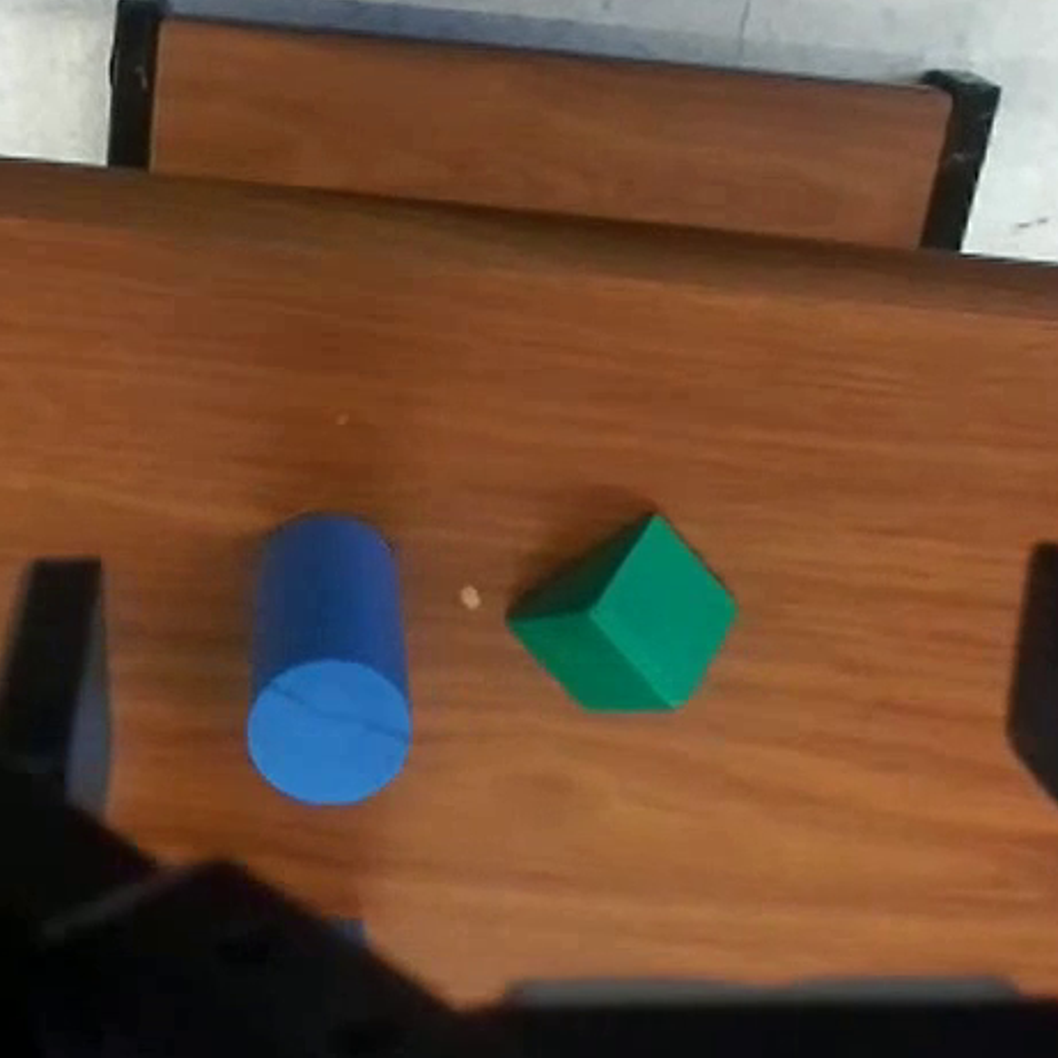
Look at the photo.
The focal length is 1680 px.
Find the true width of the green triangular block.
Roughly 0.039 m.

